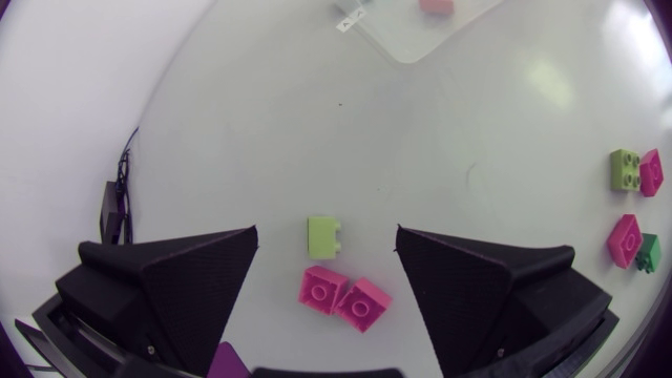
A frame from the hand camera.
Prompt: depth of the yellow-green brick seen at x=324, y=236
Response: 0.165 metres

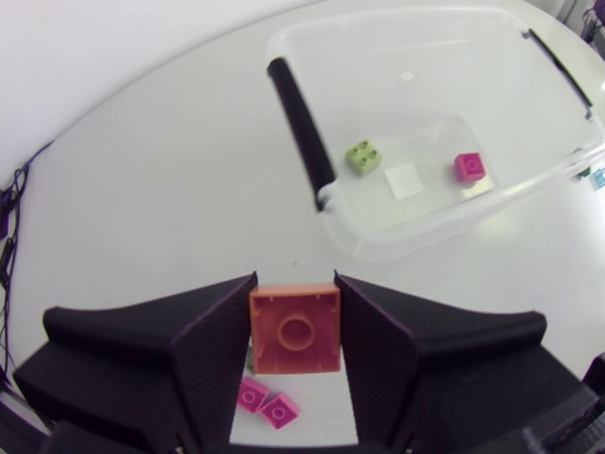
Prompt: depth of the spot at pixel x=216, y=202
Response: 0.346 metres

